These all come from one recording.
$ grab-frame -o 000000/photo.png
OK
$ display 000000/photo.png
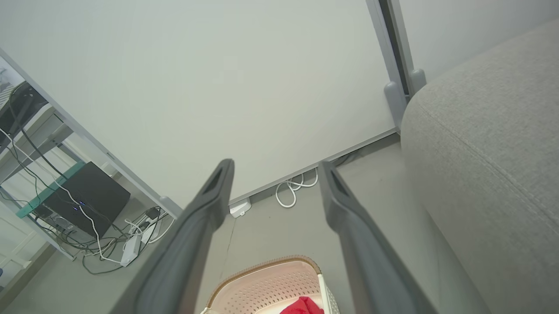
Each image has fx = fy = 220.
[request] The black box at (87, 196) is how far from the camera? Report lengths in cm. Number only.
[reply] 161.2
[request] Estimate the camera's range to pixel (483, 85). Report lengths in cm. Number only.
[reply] 28.0
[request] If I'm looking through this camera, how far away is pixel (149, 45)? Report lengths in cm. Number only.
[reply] 58.1
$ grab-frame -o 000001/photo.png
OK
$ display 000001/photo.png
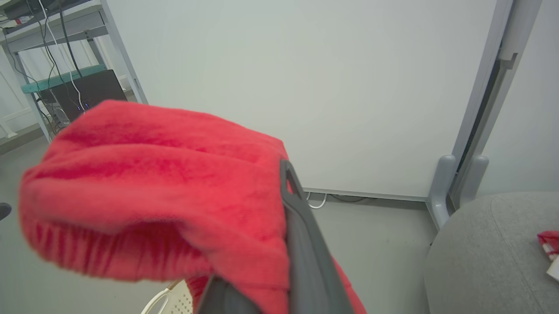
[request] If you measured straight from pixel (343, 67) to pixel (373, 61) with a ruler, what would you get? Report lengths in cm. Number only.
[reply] 7.1
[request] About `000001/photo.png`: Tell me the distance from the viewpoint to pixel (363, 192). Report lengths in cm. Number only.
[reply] 72.8
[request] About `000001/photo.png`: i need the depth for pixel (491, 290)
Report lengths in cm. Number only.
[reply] 24.8
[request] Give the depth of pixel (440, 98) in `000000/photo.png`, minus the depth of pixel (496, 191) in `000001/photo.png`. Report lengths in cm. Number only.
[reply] -27.4
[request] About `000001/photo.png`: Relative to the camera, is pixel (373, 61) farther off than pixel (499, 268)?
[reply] yes
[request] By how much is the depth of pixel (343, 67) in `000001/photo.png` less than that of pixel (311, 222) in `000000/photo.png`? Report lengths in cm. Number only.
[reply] 19.0
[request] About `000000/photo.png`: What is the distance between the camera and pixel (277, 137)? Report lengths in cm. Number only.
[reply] 75.1
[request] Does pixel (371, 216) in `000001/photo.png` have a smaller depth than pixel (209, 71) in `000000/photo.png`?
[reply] no
